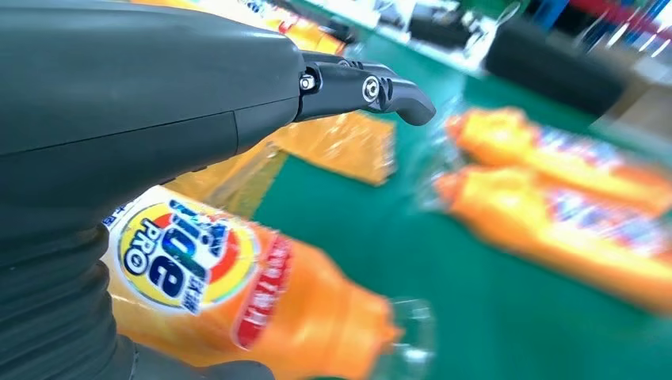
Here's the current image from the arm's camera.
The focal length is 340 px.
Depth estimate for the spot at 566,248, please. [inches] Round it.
Roughly 12 in.
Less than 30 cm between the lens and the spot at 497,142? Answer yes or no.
No.
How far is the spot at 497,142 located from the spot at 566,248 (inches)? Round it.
I get 6 in.
